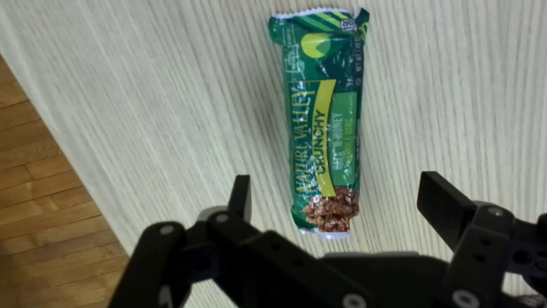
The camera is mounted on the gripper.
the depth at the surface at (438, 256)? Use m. 0.233
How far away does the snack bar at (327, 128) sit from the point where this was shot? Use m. 0.164
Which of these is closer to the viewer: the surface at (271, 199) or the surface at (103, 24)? surface at (103, 24)
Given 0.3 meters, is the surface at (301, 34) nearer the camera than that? yes
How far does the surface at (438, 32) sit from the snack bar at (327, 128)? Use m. 0.083
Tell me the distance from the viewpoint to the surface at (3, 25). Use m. 0.163
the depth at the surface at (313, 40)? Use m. 0.152
